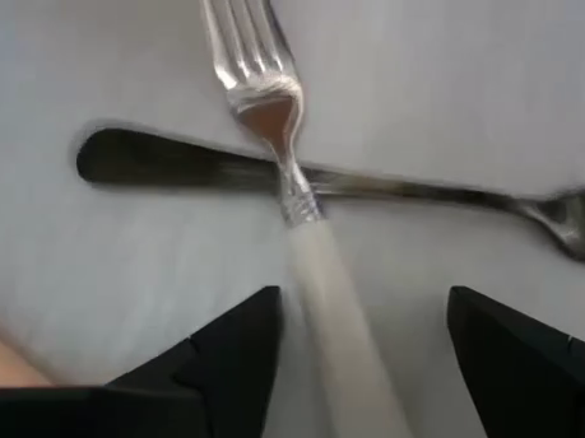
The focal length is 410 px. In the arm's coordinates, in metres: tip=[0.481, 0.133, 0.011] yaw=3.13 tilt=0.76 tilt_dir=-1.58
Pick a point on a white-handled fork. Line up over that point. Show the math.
White-handled fork: at (328, 299)
Spot straight below the gripper: (361, 311)
Offset right in the image ≈ -0.009 m
Offset up in the image ≈ 0.003 m
Image right, in the arm's axes = (cos(yaw), sin(yaw)) = (cos(3.13), sin(3.13)) = (-1.000, 0.012)
Image up, in the arm's axes = (-sin(yaw), cos(yaw)) = (-0.012, -1.000)
Move = offset right × image right + offset up × image up = -0.009 × (-1.000, 0.012) + 0.003 × (-0.012, -1.000) = (0.009, -0.003) m
Target = tip + move = (0.481, 0.133) + (0.009, -0.003) = (0.490, 0.130) m
Length of the move = √(0.009² + (-0.003)²) = 0.009 m
Lined up to begin with (within 0.02 m)? 0.009 < 0.02, so yes
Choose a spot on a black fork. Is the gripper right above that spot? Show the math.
Black fork: at (168, 161)
Spot straight below the gripper: (361, 311)
Offset right in the image ≈ -0.058 m
Offset up in the image ≈ 0.044 m
Image right, in the arm's axes = (cos(yaw), sin(yaw)) = (cos(3.13), sin(3.13)) = (-1.000, 0.012)
Image up, in the arm's axes = (-sin(yaw), cos(yaw)) = (-0.012, -1.000)
Move = offset right × image right + offset up × image up = -0.058 × (-1.000, 0.012) + 0.044 × (-0.012, -1.000) = (0.057, -0.045) m
Target = tip + move = (0.481, 0.133) + (0.057, -0.045) = (0.538, 0.088) m
Length of the move = √(0.057² + (-0.045)²) = 0.073 m
Lined up (within 0.02 m)? 0.073 ≥ 0.02, so no
